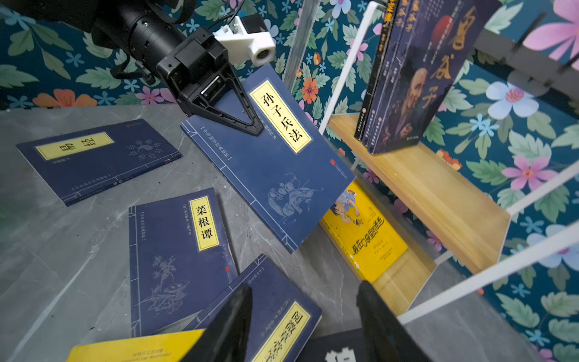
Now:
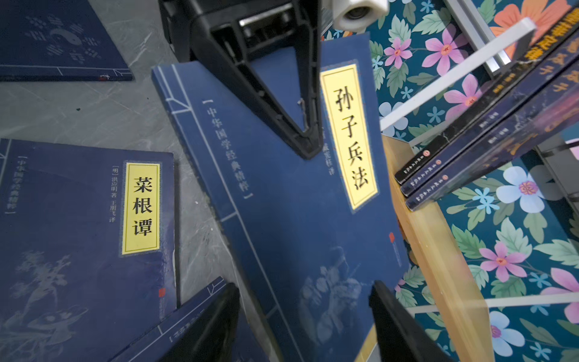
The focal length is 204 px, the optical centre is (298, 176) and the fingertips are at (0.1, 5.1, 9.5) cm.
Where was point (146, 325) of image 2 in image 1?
[222, 287]
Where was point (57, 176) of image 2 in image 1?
[159, 217]
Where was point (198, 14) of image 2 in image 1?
[186, 97]
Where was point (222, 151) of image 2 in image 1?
[213, 144]
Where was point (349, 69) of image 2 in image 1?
[265, 84]
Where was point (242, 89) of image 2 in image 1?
[213, 116]
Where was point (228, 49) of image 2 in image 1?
[201, 104]
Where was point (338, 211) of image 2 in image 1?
[285, 155]
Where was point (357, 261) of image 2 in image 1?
[307, 178]
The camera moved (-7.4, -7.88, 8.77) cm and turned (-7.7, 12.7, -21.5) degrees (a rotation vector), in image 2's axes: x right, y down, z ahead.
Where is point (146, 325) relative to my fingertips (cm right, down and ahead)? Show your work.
Same point in image 1: (222, 287)
Lens distortion: small
Corrected for the turn = (222, 287) rotated by (7.7, -12.7, 21.5) degrees = (137, 220)
Disparity in y = 220 - 325 = -105 px
Pixels from centre = 220 - 176 = 44 px
Depth = (focal length × move down - pixels from centre × move ahead) / disparity = (204 × (-7.88) - 44 × 8.77) / (-105) = (-1607.52 - 385.88) / (-105) = -1993.4 / (-105) = 19.0 cm
Right of the camera ≈ -14.3 cm
Down from the camera ≈ 13.1 cm
From the fingertips = (right, down, depth) - fingertips = (-14.3, 13.1, 19.0) - (0.1, 5.1, 9.5) = (-14.4, 8.0, 9.5) cm
Between the fingers? no
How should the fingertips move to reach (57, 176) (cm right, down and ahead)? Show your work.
Same point in image 1: (159, 217)
Lens distortion: small, but non-square pixels can throw off triangulation
Estimated depth ≈ 18.8 cm
Right of the camera ≈ -22.4 cm
Down from the camera ≈ 0.1 cm
From the fingertips = (right, down, depth) - fingertips = (-22.4, 0.1, 18.8) - (0.1, 5.1, 9.5) = (-22.5, -5.0, 9.3) cm
Between the fingers? no
